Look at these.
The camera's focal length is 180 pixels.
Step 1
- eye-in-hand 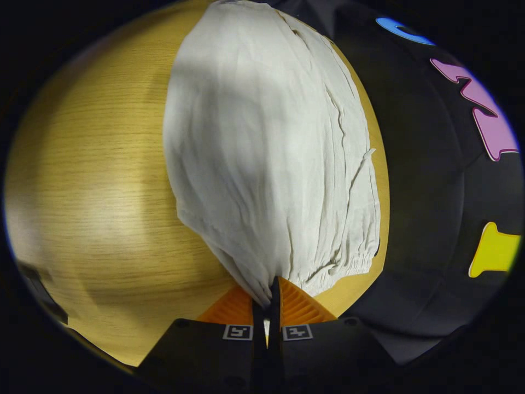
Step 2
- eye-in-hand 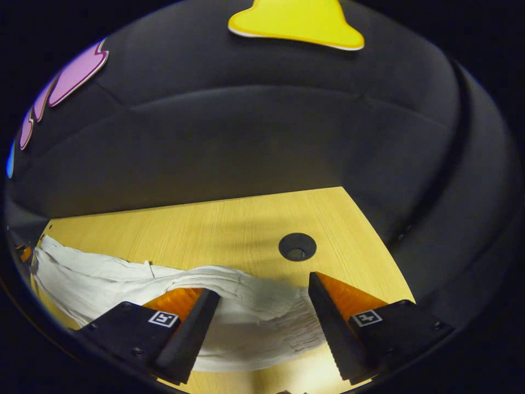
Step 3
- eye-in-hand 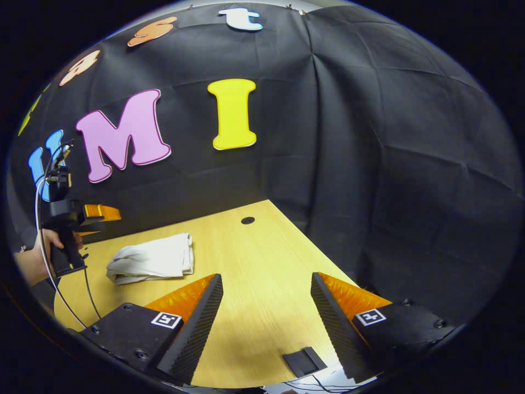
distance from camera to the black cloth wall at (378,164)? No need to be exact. It's about 49 centimeters away.
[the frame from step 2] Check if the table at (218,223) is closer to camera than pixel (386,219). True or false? True.
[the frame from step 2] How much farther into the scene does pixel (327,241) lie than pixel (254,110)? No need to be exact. 5 centimeters farther.
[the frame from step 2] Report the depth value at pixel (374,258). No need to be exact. I'd say 22 centimeters.
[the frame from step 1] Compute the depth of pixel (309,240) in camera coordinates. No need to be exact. It's about 17 centimeters away.
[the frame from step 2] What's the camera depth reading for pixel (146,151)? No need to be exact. The depth is 22 centimeters.
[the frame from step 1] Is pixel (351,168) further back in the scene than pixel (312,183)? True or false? True.
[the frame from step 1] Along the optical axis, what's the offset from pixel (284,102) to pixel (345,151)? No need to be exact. The gap is 6 centimeters.
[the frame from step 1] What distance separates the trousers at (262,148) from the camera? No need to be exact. Approximately 15 centimeters.
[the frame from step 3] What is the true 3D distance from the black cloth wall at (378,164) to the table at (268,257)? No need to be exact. About 49 centimeters, straight-line.
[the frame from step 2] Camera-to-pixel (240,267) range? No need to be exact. The depth is 22 centimeters.
